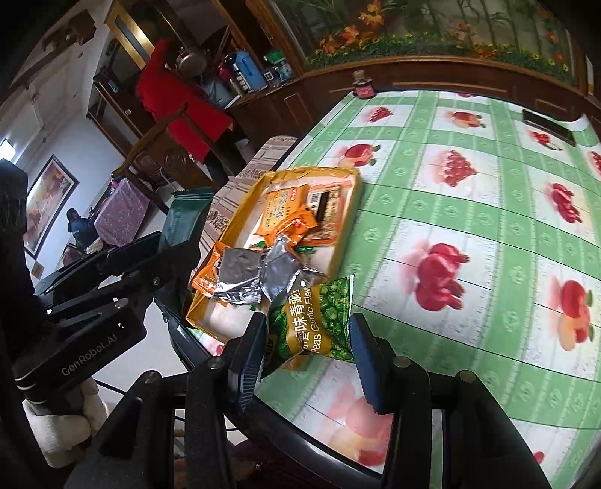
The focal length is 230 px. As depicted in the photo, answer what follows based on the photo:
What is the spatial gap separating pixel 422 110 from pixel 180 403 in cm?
63.2

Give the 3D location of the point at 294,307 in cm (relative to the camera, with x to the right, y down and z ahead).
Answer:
(-0.6, 2.5, 11.6)

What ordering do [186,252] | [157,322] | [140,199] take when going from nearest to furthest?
1. [186,252]
2. [157,322]
3. [140,199]

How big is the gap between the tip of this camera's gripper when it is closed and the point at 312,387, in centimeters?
14.2

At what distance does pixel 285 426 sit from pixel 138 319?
0.682 feet

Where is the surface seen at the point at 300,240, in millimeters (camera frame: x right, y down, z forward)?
(-8, -25, 315)

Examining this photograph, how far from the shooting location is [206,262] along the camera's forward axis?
41.4 cm

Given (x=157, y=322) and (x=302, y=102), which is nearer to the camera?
(x=302, y=102)

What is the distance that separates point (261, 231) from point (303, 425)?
289 millimetres

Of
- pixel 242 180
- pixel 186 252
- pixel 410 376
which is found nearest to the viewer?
pixel 410 376

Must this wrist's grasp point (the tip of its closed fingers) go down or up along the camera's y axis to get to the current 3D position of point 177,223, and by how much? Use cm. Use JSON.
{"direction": "up", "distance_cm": 6.2}

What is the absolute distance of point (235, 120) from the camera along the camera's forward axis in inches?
58.67

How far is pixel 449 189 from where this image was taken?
0.284 metres

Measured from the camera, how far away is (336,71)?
1.020 metres

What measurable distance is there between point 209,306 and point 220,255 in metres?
0.082

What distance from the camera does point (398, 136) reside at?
39.3 cm

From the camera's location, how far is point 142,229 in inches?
113.13

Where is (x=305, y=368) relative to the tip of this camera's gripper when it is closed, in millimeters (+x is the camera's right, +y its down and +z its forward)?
(-2, 87, 112)

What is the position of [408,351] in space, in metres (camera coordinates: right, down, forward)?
(0.104, 0.095, 0.207)

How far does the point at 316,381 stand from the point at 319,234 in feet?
0.609

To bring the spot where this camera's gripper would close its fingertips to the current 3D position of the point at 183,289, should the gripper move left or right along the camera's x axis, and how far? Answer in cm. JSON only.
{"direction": "left", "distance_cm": 8.3}

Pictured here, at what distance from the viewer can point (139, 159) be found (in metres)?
3.103

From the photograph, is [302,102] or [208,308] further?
[302,102]

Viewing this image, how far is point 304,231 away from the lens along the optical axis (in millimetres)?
306

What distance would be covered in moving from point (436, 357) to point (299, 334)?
0.554 ft

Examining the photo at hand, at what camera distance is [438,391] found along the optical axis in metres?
0.063
